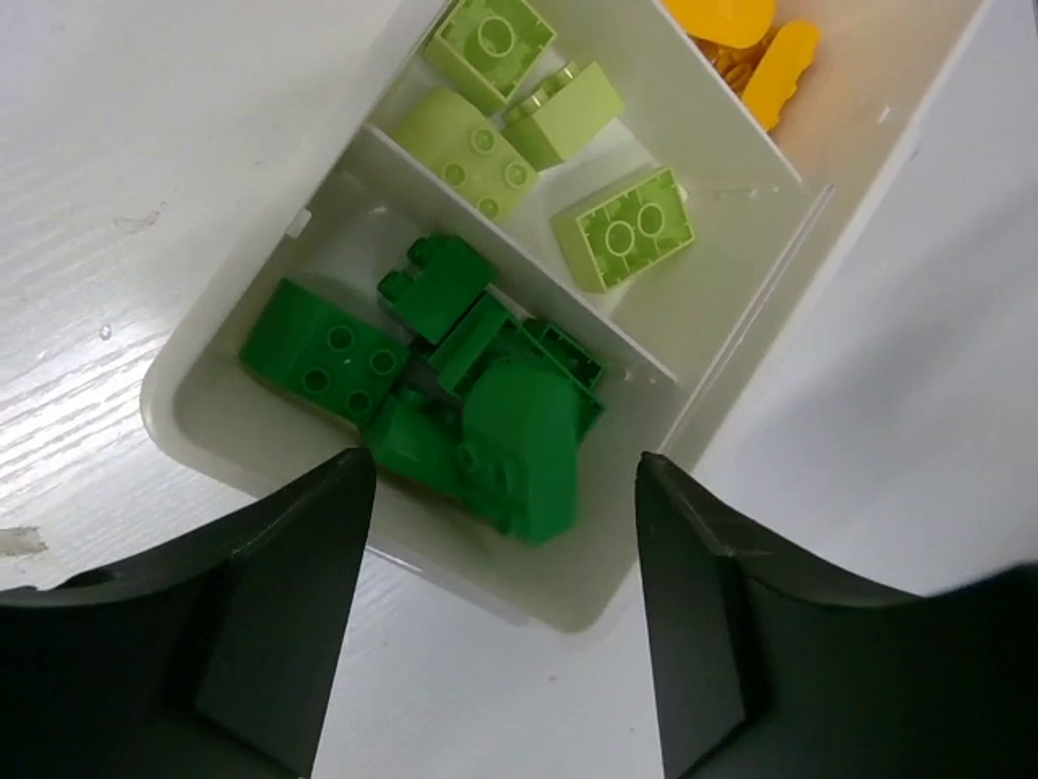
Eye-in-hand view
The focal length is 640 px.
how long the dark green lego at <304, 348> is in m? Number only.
0.048

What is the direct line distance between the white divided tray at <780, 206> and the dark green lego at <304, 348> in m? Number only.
0.174

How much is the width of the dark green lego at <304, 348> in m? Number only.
0.031

